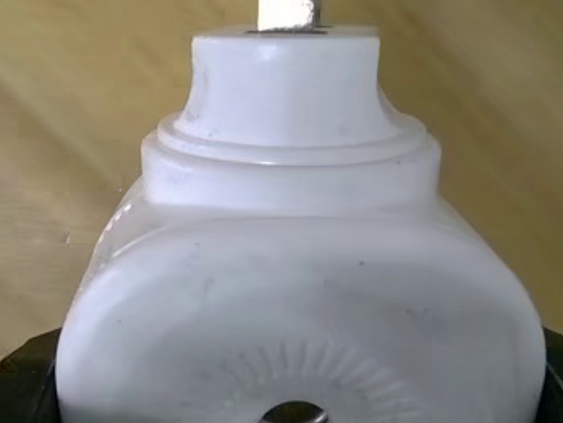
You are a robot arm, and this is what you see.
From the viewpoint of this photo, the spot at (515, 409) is 74 millimeters away.
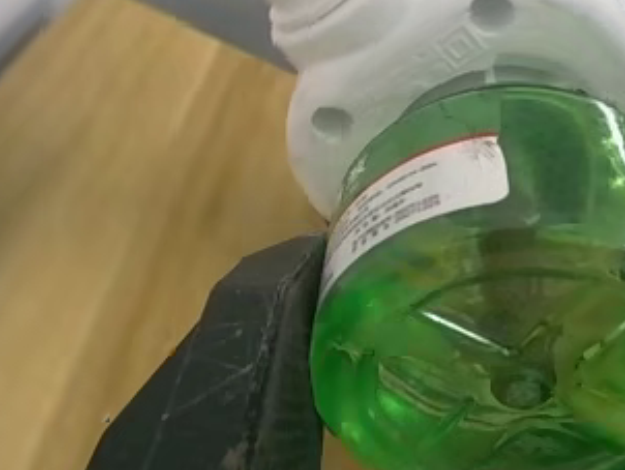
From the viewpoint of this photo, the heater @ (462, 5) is 94 millimeters away.
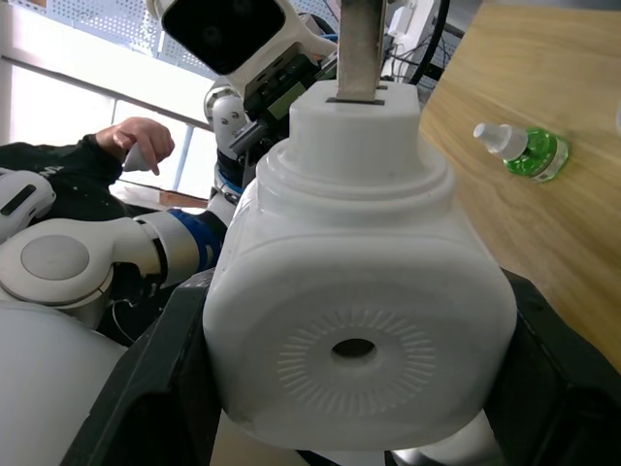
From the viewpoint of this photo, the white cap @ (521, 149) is 330 millimeters away.
